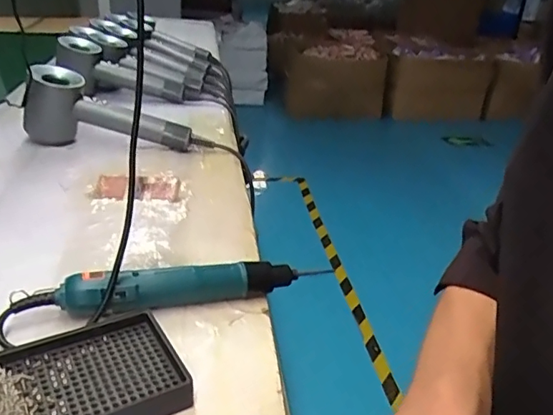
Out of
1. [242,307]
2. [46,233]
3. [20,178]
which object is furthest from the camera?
[20,178]

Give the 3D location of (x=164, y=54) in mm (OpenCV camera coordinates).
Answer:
(-282, -385, 1283)

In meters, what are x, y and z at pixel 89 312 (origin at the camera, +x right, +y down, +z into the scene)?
(-0.154, 0.086, 0.419)

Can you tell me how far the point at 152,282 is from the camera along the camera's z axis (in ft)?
1.44

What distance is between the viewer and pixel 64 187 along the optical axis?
65.8cm

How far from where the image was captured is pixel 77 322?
425 mm

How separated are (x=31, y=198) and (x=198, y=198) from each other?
0.20m

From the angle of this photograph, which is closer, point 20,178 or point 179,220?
point 179,220

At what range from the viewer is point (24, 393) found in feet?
1.12

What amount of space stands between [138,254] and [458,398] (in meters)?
0.35

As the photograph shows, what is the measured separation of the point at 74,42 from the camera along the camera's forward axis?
1028 millimetres

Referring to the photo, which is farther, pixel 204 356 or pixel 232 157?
pixel 232 157

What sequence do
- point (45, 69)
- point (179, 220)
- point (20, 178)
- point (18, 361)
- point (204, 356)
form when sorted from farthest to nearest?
point (45, 69) → point (20, 178) → point (179, 220) → point (204, 356) → point (18, 361)

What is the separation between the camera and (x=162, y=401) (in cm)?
34.3

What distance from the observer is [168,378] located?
14.43 inches

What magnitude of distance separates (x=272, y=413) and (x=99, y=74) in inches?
35.57

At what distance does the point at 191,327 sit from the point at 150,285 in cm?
5.0

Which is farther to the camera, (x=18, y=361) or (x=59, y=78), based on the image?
(x=59, y=78)

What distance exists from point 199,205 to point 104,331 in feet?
0.92

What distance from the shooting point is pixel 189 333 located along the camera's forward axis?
1.409 feet

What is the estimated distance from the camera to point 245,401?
0.37 m

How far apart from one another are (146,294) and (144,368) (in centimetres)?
8.0

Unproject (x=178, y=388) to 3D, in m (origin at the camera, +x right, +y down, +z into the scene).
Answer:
(-0.067, 0.123, 0.347)
